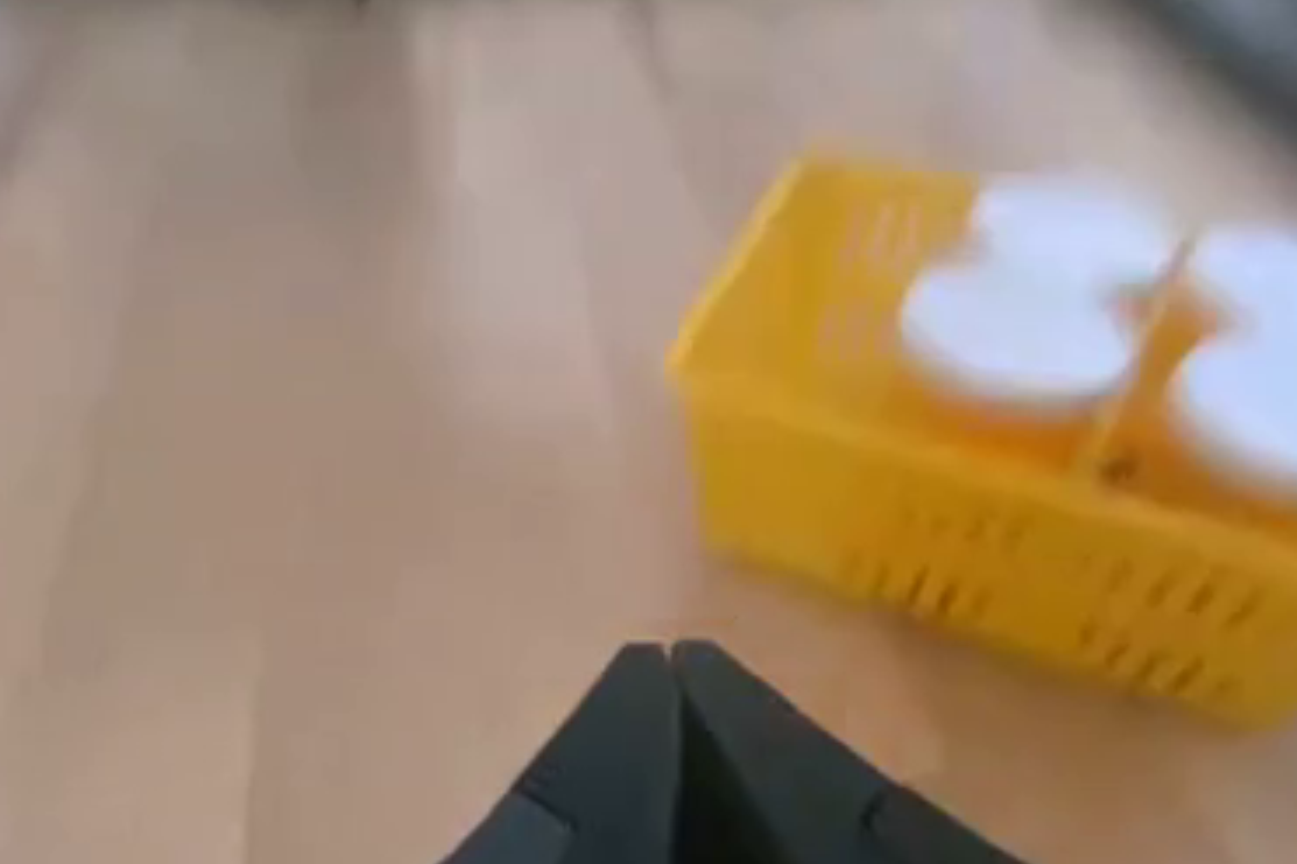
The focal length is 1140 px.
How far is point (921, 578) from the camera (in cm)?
24.3
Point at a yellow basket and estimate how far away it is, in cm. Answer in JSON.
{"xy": [1221, 620], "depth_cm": 21.4}
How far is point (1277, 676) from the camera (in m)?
0.220
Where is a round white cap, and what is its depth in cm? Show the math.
Position in the image: (1012, 341)
Edge pixels: (903, 307), (1127, 376)
Apparent size = √((1127 - 903)² + (376 - 307)²) = 234 px
Physical size ≈ 4.3 cm
Depth = focal length · physical size / apparent size = 1140 · 4.3 / 234 = 20.9 cm
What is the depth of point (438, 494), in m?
0.284
